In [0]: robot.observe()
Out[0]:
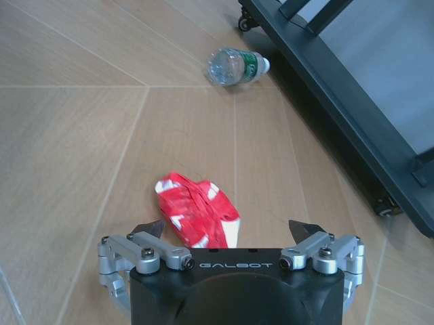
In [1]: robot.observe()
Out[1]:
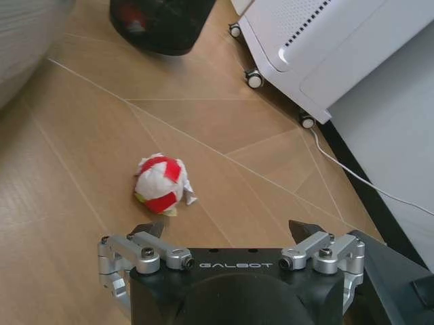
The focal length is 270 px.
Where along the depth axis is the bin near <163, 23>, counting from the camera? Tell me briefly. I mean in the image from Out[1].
50.8 centimetres.

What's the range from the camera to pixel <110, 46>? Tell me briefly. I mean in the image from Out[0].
It's roughly 33.4 centimetres from the lens.

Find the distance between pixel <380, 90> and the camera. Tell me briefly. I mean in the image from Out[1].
Pixel <380, 90> sits about 103.5 centimetres away.

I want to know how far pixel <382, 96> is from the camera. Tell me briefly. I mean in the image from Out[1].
Its depth is about 101.6 centimetres.

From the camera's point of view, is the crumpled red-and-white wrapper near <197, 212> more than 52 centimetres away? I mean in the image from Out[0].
No.

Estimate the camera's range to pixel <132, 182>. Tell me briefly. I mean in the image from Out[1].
Maybe 31.7 centimetres.

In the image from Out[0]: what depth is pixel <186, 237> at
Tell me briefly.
Estimated at 22.7 centimetres.

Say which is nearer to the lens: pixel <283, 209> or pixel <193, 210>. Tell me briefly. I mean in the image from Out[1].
pixel <193, 210>

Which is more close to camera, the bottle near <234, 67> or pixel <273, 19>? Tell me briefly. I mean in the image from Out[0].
The nearer one is the bottle near <234, 67>.

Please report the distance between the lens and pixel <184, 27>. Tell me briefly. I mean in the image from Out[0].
Around 49.8 centimetres.

